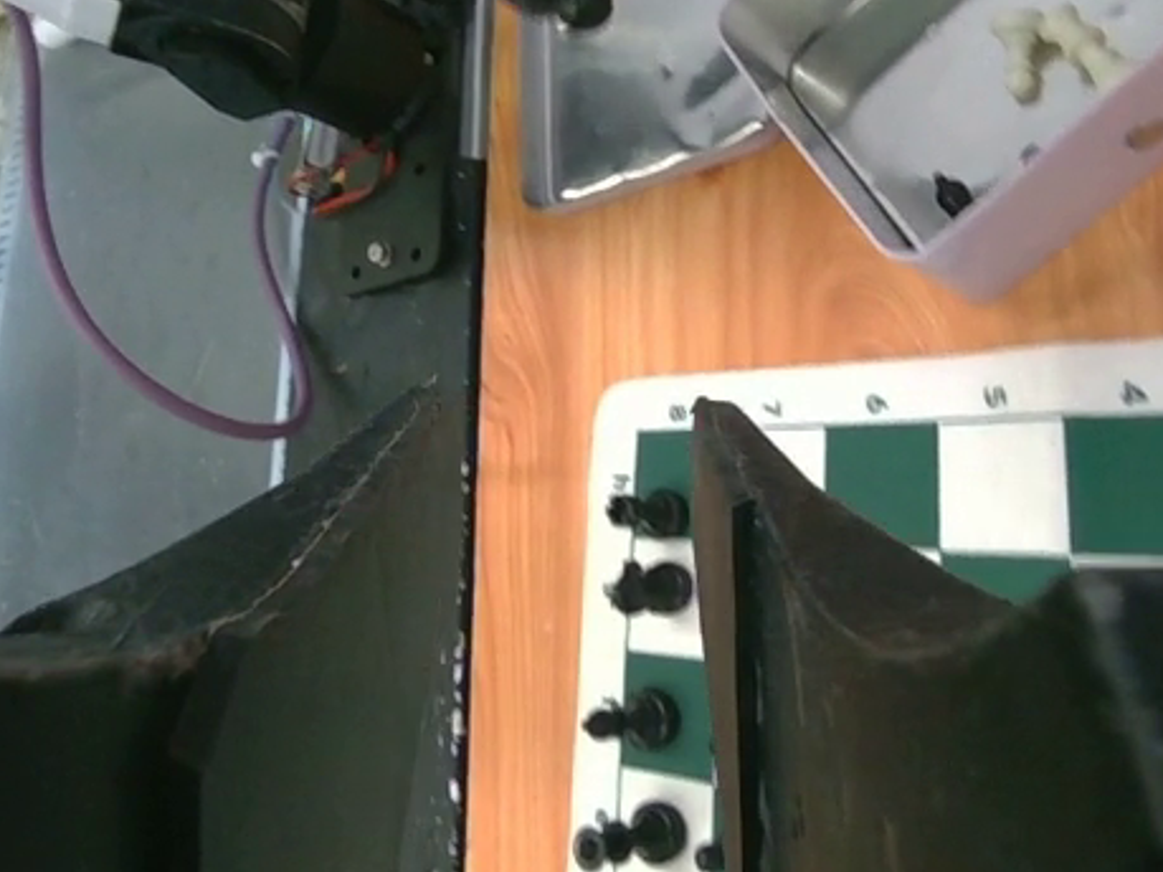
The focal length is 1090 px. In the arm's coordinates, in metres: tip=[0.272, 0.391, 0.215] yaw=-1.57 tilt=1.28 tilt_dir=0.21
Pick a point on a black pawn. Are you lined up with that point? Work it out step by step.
Black pawn: pixel (649, 586)
Where the gripper would land if lowered vertically: (1010, 535)
Offset right in the picture ≈ -0.115 m
Offset up in the picture ≈ -0.009 m
Picture right, in the arm's axes = (cos(yaw), sin(yaw)) = (cos(-1.57), sin(-1.57)) = (0.001, -1.000)
Picture up, in the arm's axes = (-sin(yaw), cos(yaw)) = (1.000, 0.001)
Move = offset right * picture right + offset up * picture up = -0.115 * (0.001, -1.000) + (-0.009) * (1.000, 0.001) = (-0.009, 0.115) m
Goal = tip + move = (0.272, 0.391) + (-0.009, 0.115) = (0.263, 0.506) m
Length of the move = sqrt((-0.009)^2 + 0.115^2) = 0.115 m
Lined up (within 0.02 m)? 0.115 >= 0.02, so no
